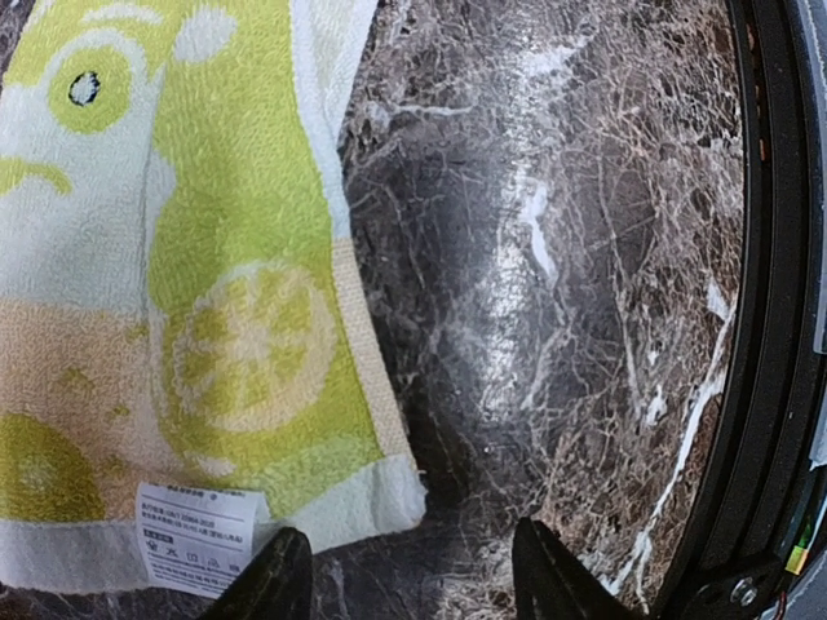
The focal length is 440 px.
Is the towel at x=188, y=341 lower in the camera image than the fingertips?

No

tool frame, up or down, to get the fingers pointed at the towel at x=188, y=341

Up

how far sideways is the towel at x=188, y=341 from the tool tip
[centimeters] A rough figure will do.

Left: 5 cm

